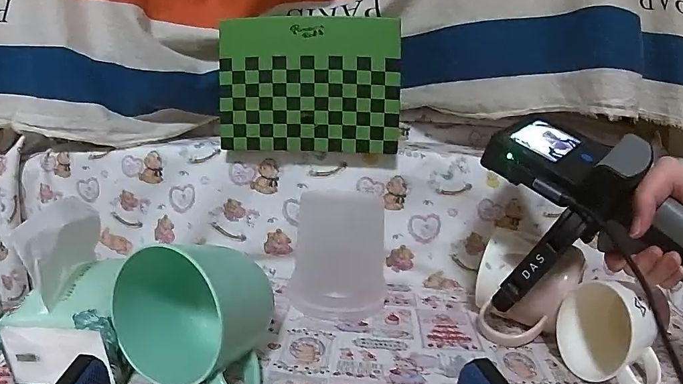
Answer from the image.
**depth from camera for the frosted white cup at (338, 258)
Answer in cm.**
Around 37.0 centimeters.

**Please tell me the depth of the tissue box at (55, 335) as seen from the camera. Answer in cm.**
Around 24.5 centimeters.

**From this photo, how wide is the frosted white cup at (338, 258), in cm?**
Around 9.0 centimeters.

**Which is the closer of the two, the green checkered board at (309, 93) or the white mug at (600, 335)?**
The white mug.

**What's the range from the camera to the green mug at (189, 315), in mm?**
Around 302 millimeters.

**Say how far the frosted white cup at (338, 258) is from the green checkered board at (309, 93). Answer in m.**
Around 0.157 meters.

